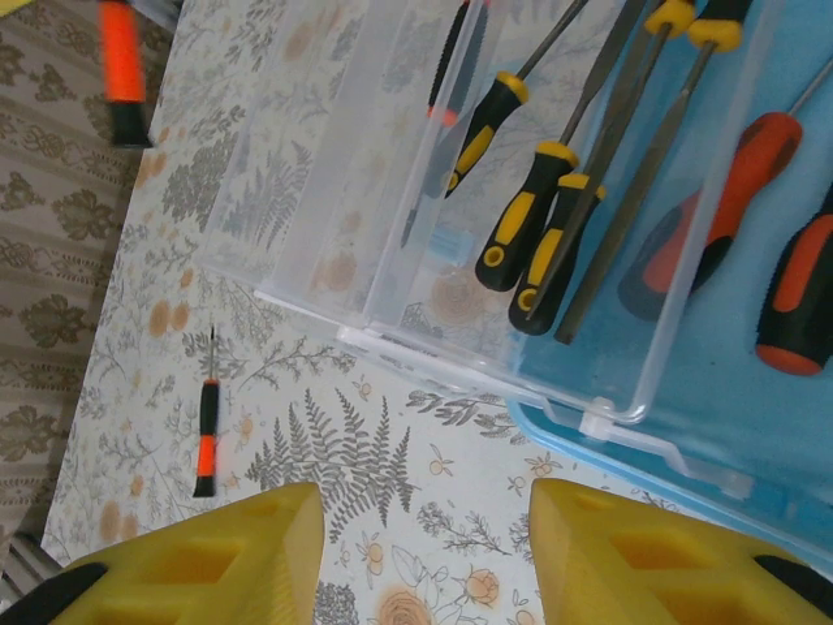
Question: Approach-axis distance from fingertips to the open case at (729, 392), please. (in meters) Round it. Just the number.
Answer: 0.11

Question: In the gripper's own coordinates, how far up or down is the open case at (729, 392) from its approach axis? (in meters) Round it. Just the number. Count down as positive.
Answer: 0.05

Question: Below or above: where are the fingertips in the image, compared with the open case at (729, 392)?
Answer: below

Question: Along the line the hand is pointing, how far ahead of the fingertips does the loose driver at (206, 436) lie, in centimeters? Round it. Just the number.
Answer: 26

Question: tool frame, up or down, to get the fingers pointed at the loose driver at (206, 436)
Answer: down

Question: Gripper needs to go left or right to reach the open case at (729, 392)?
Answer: right

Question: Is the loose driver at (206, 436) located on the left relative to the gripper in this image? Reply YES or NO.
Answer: YES

